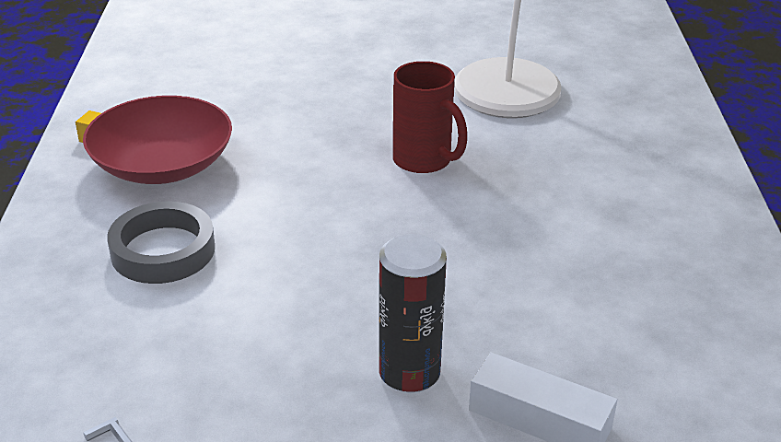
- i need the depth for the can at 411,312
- about 83.9 centimetres
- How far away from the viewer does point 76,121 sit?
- about 119.5 centimetres
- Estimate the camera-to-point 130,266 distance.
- about 100.4 centimetres
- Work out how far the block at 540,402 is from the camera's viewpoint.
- about 84.3 centimetres
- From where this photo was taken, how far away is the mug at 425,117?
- about 112.4 centimetres
